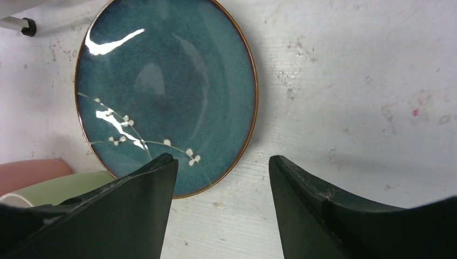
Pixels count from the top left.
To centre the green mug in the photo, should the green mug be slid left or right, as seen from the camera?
Right
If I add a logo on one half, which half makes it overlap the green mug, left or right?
Left
